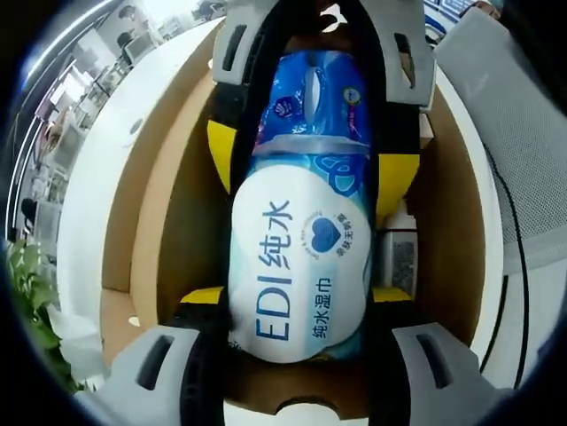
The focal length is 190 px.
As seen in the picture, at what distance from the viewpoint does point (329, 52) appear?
0.144 m

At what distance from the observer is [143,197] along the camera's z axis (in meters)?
0.175

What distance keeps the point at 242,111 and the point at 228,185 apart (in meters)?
0.046

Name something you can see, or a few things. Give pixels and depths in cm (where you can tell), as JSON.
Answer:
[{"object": "open box", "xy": [163, 204]}, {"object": "white desk", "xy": [97, 178]}, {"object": "wipes pack", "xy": [298, 266], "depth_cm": 8.6}]

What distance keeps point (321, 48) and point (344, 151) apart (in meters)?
0.137

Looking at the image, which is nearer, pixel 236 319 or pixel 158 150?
pixel 236 319

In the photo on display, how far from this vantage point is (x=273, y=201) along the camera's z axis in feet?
0.315

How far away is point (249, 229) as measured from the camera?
9.4cm

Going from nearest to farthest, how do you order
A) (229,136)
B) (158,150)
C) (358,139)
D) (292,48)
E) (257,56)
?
(257,56) → (229,136) → (358,139) → (292,48) → (158,150)

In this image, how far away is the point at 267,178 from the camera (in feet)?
0.330

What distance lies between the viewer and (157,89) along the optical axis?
0.953 feet

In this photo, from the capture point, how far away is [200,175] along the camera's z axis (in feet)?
0.325

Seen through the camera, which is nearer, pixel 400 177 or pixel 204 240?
pixel 400 177

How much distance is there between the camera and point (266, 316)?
0.082 m

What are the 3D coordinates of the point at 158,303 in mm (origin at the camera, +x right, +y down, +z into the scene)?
(-63, 46, 63)

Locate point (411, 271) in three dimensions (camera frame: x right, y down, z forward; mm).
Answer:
(83, 45, 104)

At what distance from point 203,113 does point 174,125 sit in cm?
16.2
